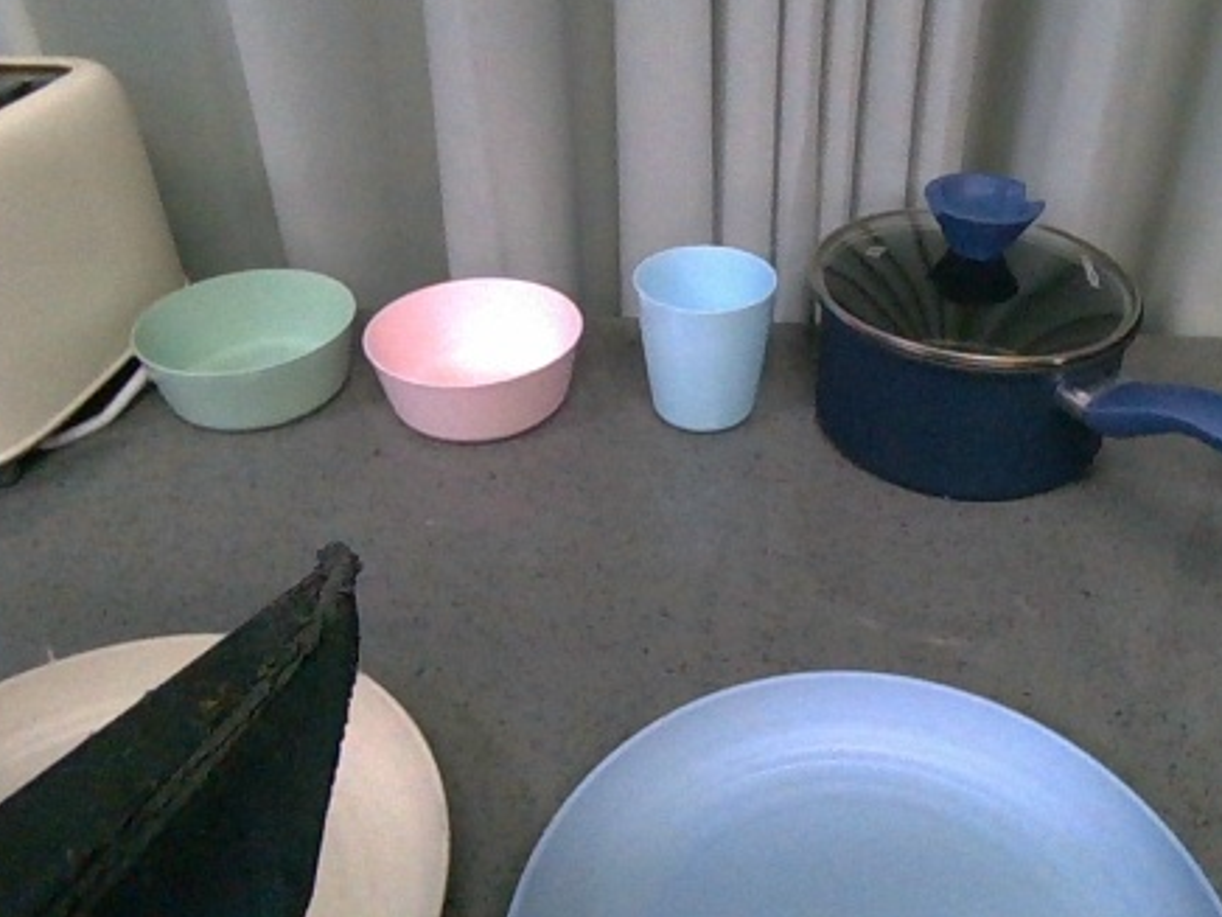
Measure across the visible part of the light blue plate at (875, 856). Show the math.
Physical size ≈ 20.7 cm
Edge pixels: (542, 839), (1178, 839)
Size in the image = 1178 - 542 = 636 px
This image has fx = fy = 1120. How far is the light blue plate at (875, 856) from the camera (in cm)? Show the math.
Distance = focal length · physical size / size in the image = 1120 · 20.7 / 636 = 36.5 cm
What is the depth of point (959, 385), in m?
0.524
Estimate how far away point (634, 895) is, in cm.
36.4
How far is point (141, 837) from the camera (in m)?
0.067
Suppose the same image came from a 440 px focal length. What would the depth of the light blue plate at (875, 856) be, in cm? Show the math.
Distance = focal length · physical size / size in the image = 440 · 20.7 / 636 = 14.3 cm
